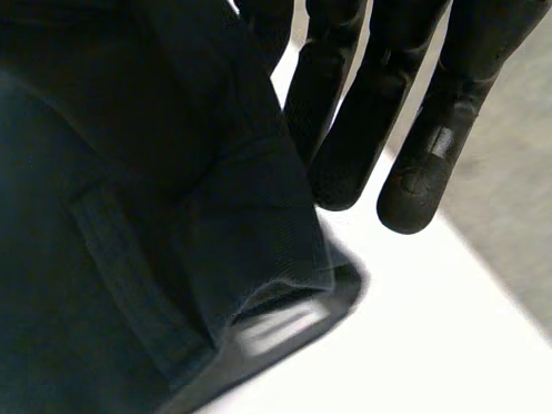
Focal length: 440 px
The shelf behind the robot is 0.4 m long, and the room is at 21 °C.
> Camera-to-surface at (465, 265) range? Roughly is fine.
58 cm or so.
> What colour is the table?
The table is white.
> Range to the surface at (252, 343)? Roughly is fine.
Somewhere near 26 cm.
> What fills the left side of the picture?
A piece of dark fabric
> Checking: how far is the surface at (343, 307) from the table located at (421, 404)? Roughly is fine.
Somewhere around 9 cm.
> Which is nearer to the camera, would you say: the table located at (421, 404) or the surface at (462, 347)?
That would be the table located at (421, 404).
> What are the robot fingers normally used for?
Gripping and holding things
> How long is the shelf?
0.4 m
